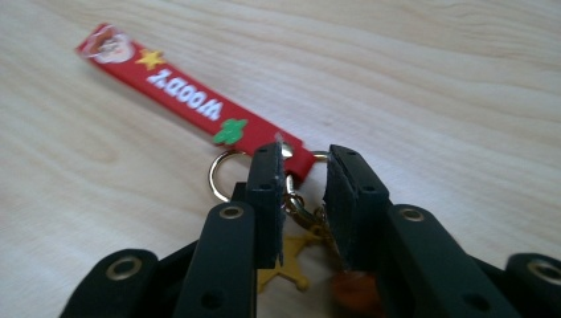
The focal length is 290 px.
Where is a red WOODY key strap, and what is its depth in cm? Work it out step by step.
Pixel: (240, 130)
Edges: (187, 119), (206, 87)
Apparent size = √((206 - 187)² + (119 - 87)²) = 37 px
Physical size ≈ 1.6 cm
Distance = focal length · physical size / apparent size = 290 · 1.6 / 37 = 12.5 cm
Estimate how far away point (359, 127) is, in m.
0.128
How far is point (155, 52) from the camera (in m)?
0.133
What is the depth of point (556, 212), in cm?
12.3
